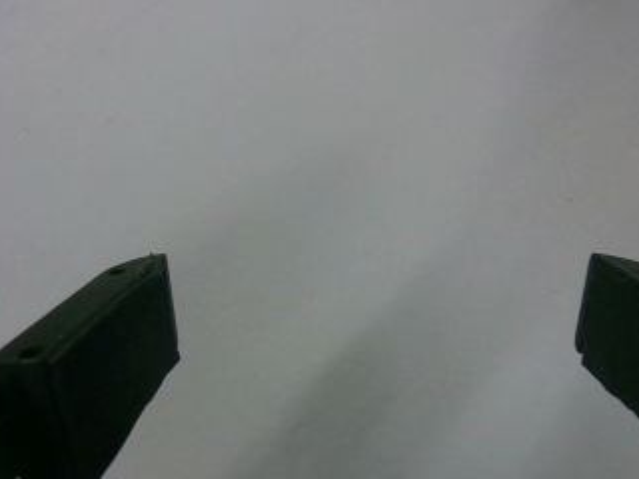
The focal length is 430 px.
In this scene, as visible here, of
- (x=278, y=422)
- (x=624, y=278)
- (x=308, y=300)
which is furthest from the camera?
(x=308, y=300)

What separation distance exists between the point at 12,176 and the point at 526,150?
0.245 m

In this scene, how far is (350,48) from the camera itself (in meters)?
0.243

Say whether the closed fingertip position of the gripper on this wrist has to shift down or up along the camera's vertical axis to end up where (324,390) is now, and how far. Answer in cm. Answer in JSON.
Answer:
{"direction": "down", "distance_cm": 4.7}

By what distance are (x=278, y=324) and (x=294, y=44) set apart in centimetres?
16.6

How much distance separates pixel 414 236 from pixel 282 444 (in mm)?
94

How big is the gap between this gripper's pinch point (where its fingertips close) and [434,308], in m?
0.062

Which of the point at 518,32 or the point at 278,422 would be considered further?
the point at 518,32

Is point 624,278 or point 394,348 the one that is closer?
point 624,278

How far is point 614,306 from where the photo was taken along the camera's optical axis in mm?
82

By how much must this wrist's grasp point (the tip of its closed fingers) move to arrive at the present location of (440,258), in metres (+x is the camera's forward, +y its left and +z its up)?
(0.062, -0.033, -0.001)

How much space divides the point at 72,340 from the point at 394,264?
129mm

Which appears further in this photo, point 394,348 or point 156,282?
point 394,348

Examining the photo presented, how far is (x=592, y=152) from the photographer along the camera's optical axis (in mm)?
195

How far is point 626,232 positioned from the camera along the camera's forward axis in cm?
17.3

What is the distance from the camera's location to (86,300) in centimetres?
7.5

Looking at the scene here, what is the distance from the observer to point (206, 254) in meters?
0.183

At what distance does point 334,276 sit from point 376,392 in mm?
47

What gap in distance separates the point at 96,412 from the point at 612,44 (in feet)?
0.947

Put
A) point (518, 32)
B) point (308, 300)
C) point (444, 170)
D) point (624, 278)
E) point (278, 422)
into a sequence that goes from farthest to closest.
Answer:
point (518, 32)
point (444, 170)
point (308, 300)
point (278, 422)
point (624, 278)

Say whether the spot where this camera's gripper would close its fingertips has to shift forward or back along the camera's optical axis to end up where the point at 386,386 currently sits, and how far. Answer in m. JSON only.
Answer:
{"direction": "forward", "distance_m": 0.039}

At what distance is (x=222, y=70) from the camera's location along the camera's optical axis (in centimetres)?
24.1

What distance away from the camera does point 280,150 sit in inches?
8.21

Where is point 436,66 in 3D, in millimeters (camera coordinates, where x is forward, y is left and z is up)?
(231, -64, 94)

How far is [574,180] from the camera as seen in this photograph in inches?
7.39

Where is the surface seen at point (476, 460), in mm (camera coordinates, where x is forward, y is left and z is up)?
(137, -51, -71)

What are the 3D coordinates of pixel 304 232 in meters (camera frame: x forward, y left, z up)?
(0.185, 0.006, 0.003)
